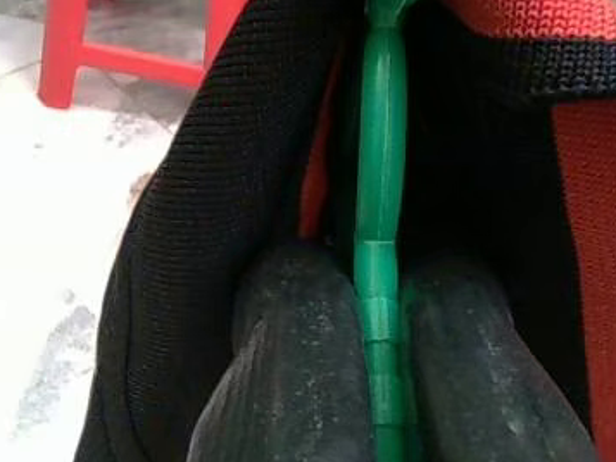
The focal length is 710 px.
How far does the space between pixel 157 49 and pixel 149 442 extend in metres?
1.245

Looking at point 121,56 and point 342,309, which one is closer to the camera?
point 342,309

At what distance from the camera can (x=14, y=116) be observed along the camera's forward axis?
108.1 cm

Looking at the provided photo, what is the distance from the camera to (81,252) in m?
0.971

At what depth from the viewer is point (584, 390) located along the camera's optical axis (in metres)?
0.099

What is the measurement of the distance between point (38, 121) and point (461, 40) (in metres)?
1.110

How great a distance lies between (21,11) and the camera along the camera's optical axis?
4.012ft

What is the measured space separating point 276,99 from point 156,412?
0.174ft

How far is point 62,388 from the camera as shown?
33.52 inches

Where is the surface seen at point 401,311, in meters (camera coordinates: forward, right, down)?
(0.085, 0.011, 0.010)

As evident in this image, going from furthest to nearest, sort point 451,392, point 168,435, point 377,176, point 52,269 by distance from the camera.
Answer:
point 52,269
point 168,435
point 377,176
point 451,392

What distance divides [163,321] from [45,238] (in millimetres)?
937

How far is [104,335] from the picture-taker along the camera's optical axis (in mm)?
106

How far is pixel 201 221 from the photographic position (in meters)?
0.089

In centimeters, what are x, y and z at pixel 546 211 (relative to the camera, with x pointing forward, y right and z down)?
(8.5, 2.9, -0.2)

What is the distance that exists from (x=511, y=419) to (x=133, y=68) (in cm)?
110.2

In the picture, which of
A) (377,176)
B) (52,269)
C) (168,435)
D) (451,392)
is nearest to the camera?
(451,392)

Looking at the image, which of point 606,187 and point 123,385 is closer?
point 606,187

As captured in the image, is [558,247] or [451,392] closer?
[451,392]

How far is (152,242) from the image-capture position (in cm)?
9.2

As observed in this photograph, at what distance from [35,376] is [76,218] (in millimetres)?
248

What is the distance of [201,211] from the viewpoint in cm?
8.9

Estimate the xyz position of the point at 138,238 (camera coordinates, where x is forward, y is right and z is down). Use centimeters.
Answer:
(9.4, -2.3, 0.1)
